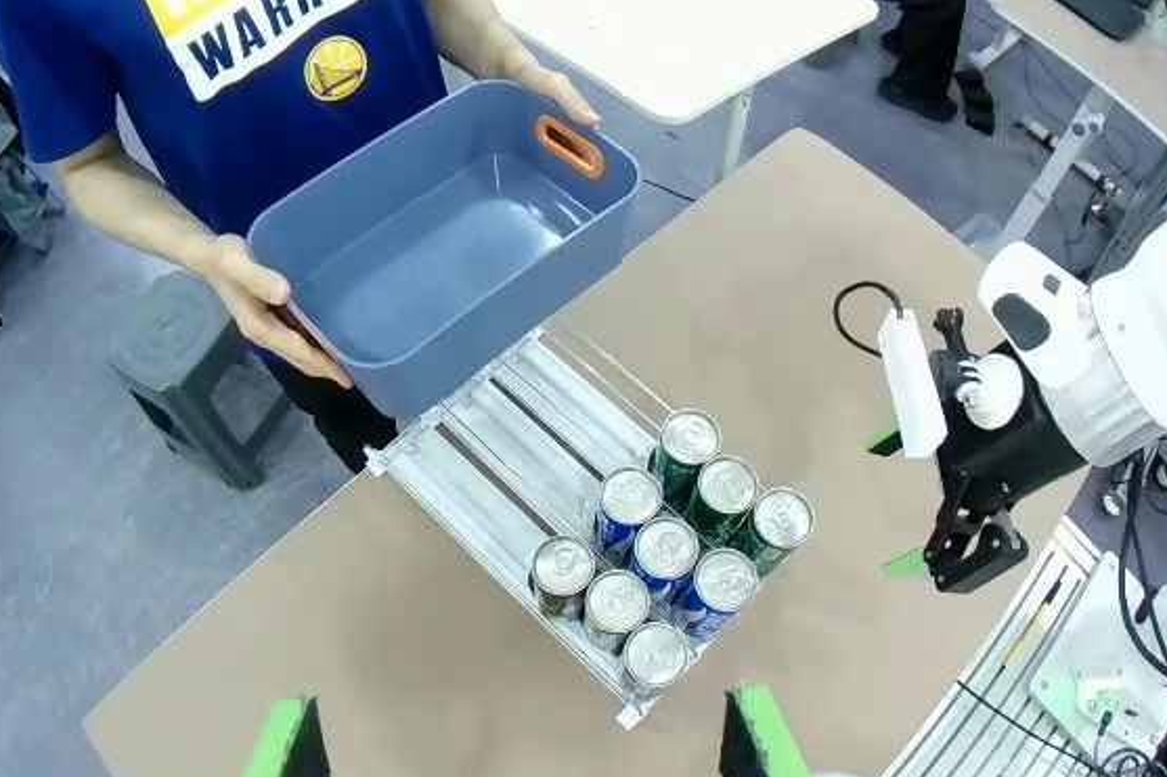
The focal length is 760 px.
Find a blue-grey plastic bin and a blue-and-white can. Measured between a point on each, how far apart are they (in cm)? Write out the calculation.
Blue-grey plastic bin: at (453, 233), depth ≈ 64.9 cm
Blue-and-white can: at (723, 585), depth ≈ 57.8 cm
Gap in the image plane ≈ 37.4 cm
Depth gap = 64.9 - 57.8 = 7.1 cm
Straight-line distance = √(gap in the image plane² + depth gap²) = √(37.4² + 7.1²) = 38.1 cm
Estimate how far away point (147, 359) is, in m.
1.427
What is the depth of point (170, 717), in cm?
69.6
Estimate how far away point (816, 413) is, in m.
0.782
